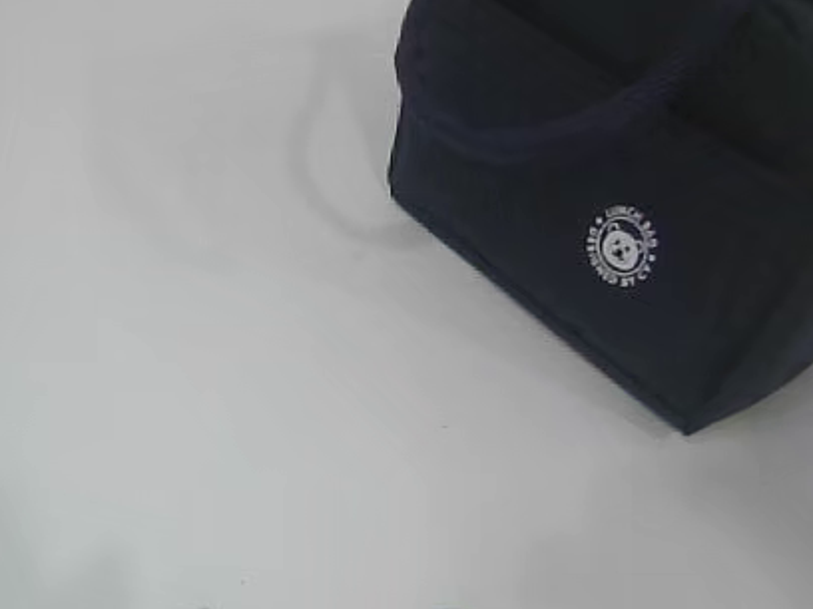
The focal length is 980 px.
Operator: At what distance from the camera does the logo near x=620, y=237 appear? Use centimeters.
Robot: 41.3 cm
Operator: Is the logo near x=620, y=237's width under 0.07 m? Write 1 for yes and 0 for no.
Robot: 1
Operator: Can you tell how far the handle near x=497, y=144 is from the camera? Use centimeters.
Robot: 37.7 cm
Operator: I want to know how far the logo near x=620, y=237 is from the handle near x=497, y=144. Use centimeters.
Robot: 7.5 cm
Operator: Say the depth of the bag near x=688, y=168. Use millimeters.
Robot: 374 mm
